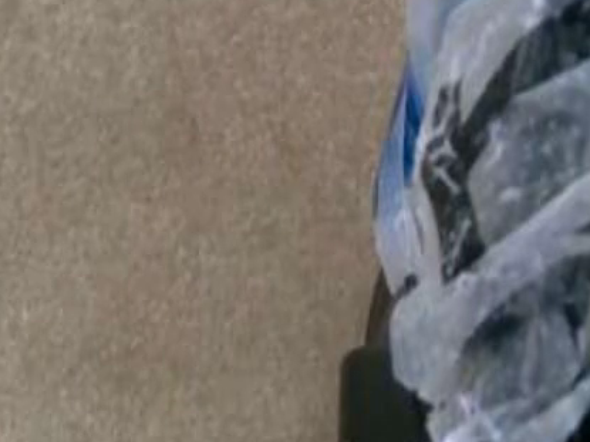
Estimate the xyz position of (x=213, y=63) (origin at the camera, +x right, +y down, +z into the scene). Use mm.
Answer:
(-45, -68, 422)

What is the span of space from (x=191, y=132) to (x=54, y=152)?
0.076m

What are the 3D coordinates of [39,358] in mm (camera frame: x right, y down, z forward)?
(-137, 57, 385)

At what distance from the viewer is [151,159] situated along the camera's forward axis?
40.9cm

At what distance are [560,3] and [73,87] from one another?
372 millimetres

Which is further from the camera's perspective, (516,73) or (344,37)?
(344,37)

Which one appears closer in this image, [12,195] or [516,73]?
[516,73]

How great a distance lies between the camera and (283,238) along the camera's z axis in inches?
15.79

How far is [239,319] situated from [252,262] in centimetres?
2.6

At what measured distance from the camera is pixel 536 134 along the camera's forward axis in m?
0.083

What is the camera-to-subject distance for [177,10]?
1.406 ft

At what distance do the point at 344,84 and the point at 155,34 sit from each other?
112 millimetres

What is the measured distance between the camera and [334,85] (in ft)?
1.380

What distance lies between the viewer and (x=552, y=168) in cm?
8.4

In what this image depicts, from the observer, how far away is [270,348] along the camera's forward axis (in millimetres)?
388

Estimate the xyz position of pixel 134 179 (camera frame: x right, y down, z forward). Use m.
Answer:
(-0.089, -0.016, 0.407)

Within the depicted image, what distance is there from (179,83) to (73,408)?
0.495 ft

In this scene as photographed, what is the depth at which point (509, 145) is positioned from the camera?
0.084 metres

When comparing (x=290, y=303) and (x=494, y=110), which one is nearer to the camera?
(x=494, y=110)

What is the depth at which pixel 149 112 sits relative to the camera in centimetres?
41.5
